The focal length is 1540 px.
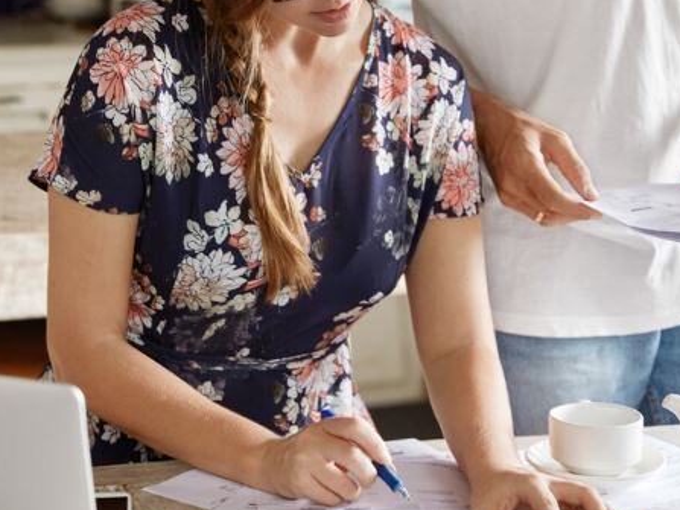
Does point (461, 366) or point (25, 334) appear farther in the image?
point (25, 334)

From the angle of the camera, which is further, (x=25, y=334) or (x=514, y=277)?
(x=25, y=334)

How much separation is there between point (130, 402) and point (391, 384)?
2.65 m

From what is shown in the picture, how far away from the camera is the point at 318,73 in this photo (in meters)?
1.64

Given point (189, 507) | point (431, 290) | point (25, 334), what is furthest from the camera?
point (25, 334)

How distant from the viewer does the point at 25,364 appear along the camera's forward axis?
246cm

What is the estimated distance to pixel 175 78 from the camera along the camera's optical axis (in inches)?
61.3

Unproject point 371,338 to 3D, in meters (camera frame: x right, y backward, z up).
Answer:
(0.08, -4.11, -0.22)

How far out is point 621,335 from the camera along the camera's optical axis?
5.94 feet

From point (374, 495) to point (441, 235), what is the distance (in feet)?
1.16

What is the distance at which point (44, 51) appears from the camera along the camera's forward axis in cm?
408

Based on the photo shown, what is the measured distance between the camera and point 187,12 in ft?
5.20

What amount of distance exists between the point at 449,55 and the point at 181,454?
54 cm

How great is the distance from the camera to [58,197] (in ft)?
4.99

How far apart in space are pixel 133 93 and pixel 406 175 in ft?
1.04

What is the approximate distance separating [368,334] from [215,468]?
8.67ft

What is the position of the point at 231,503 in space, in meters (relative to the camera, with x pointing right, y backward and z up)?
(-0.10, -1.41, -0.23)

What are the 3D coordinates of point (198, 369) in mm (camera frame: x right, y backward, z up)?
(-153, -1663, -123)

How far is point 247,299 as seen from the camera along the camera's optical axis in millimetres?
1623

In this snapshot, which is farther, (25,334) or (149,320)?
(25,334)

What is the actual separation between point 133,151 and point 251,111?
0.13 meters

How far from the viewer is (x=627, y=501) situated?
1437mm

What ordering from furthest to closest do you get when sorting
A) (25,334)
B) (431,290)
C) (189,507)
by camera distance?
(25,334)
(431,290)
(189,507)
